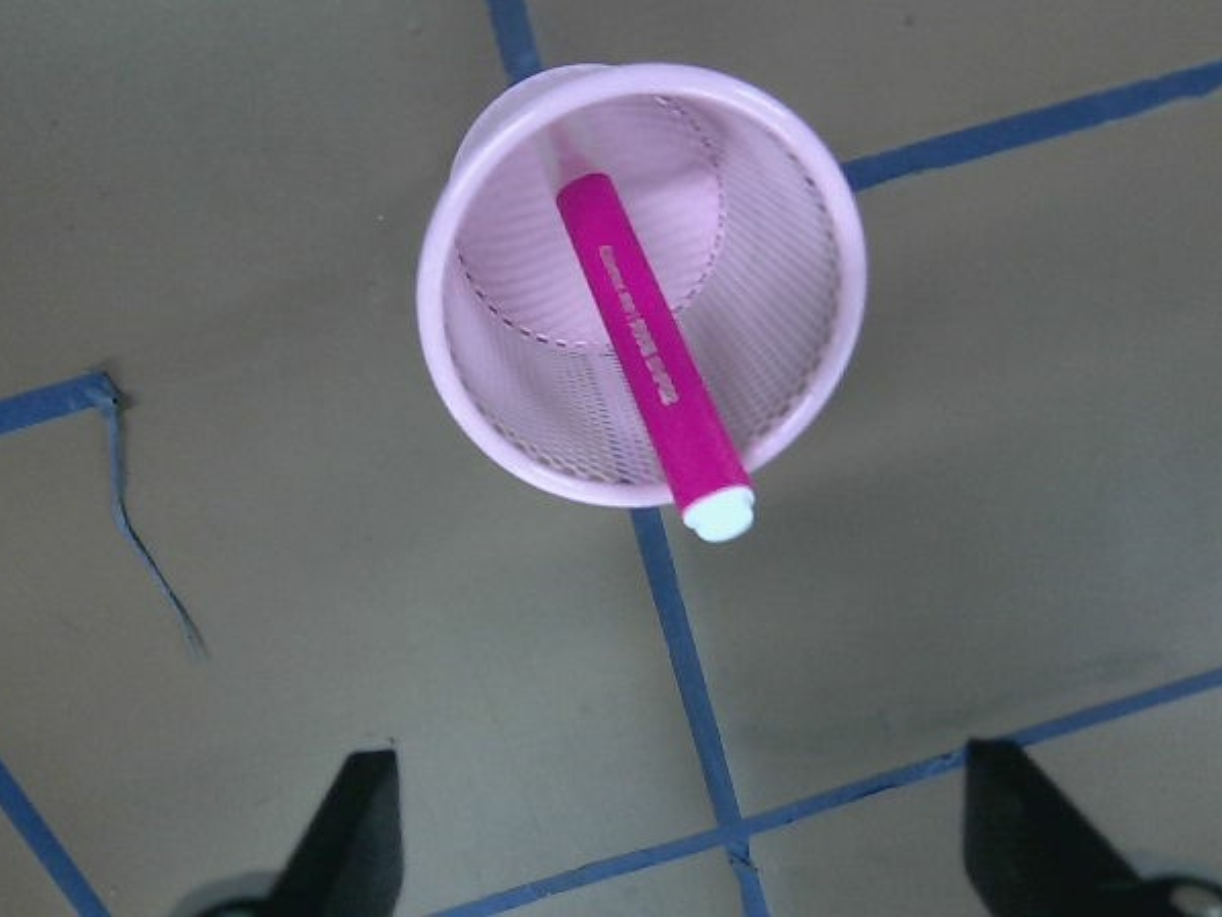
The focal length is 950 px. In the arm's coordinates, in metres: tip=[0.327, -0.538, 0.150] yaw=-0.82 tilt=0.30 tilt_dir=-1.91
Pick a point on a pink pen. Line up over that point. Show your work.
Pink pen: at (643, 355)
Where the gripper would land: (573, 440)
Error right in the image ≈ 0.007 m
Error up in the image ≈ 0.053 m
Image right, in the arm's axes = (cos(yaw), sin(yaw)) = (cos(-0.82), sin(-0.82)) = (0.682, -0.731)
Image up, in the arm's axes = (-sin(yaw), cos(yaw)) = (0.731, 0.682)
Move = error right × image right + error up × image up = 0.007 × (0.682, -0.731) + 0.053 × (0.731, 0.682) = (0.044, 0.031) m
Target = tip + move = (0.327, -0.538) + (0.044, 0.031) = (0.371, -0.507) m
Length of the move = √(0.044² + 0.031²) = 0.054 m
Lined up to begin with (within 0.02 m)? 0.054 ≥ 0.02, so no
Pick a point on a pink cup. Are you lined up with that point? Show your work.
Pink cup: at (817, 342)
Where the gripper would land: (573, 440)
Error right in the image ≈ 0.043 m
Error up in the image ≈ 0.055 m
Image right, in the arm's axes = (cos(yaw), sin(yaw)) = (cos(-0.82), sin(-0.82)) = (0.682, -0.731)
Image up, in the arm's axes = (-sin(yaw), cos(yaw)) = (0.731, 0.682)
Move = error right × image right + error up × image up = 0.043 × (0.682, -0.731) + 0.055 × (0.731, 0.682) = (0.070, 0.006) m
Target = tip + move = (0.327, -0.538) + (0.070, 0.006) = (0.397, -0.532) m
Length of the move = √(0.070² + 0.006²) = 0.070 m
Lined up (within 0.02 m)? 0.070 ≥ 0.02, so no
